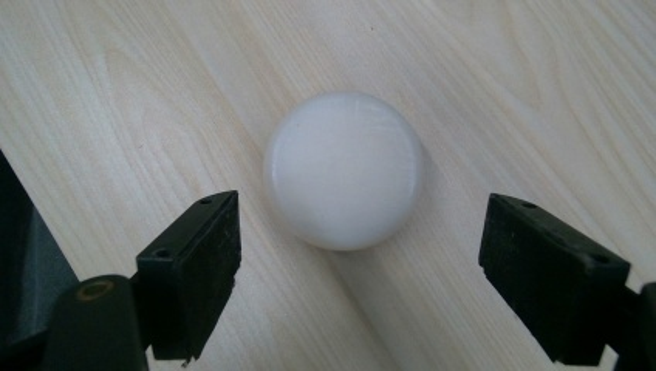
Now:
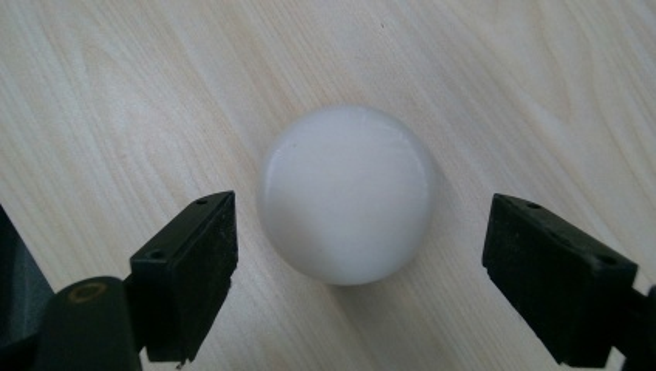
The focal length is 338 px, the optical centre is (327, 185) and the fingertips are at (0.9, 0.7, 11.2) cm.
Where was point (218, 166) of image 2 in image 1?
[227, 153]
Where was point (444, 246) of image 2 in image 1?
[434, 222]
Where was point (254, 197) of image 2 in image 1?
[260, 180]
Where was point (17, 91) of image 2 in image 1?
[45, 91]
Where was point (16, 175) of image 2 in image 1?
[41, 165]
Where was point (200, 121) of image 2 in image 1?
[210, 114]
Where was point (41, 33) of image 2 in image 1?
[67, 39]
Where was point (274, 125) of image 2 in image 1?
[277, 116]
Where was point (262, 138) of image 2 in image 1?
[266, 127]
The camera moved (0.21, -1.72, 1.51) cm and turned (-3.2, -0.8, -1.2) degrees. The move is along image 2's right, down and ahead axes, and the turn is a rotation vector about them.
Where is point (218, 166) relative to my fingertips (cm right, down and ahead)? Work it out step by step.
Match in image 1: (227, 153)
Lens distortion: small
With the camera's turn undone = (227, 153) rotated by (3.2, 0.8, 1.2) degrees = (232, 132)
Shift in y = 132 - 166 = -34 px
Pixels from centre = 132 - 185 = -53 px
Depth = (focal length * move down - pixels from centre * move ahead) / shift = (338 * (-1.72) - (-53) * 1.51) / (-34) = (-581.36 - (-80.03)) / (-34) = -501.33 / (-34) = 14.7 cm
Right of the camera = (x - centre x) * depth / focal length = (218 - 327) * 14.7 / 338 = -4.7 cm
Down from the camera = (y - centre y) * depth / focal length = (166 - 185) * 14.7 / 338 = -0.8 cm
From the fingertips = (right, down, depth) - fingertips = (-4.7, -0.8, 14.7) - (0.9, 0.7, 11.2) = (-5.6, -1.5, 3.5) cm
Between the fingers? no
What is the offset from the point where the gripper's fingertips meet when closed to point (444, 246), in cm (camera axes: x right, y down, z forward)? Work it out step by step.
Match in image 1: (434, 222)
Lens distortion: small
With the camera's turn undone = (434, 222) rotated by (3.2, 0.8, 1.2) degrees = (438, 205)
Shift in y = 205 - 246 = -41 px
Pixels from centre = 205 - 185 = 20 px
Depth = (focal length * move down - pixels from centre * move ahead) / shift = (338 * (-1.72) - 20 * 1.51) / (-41) = (-581.36 - 30.2) / (-41) = -611.56 / (-41) = 14.9 cm
Right of the camera = (x - centre x) * depth / focal length = (444 - 327) * 14.9 / 338 = 5.2 cm
Down from the camera = (y - centre y) * depth / focal length = (246 - 185) * 14.9 / 338 = 2.7 cm
From the fingertips = (right, down, depth) - fingertips = (5.2, 2.7, 14.9) - (0.9, 0.7, 11.2) = (4.3, 2.0, 3.7) cm
Between the fingers? no
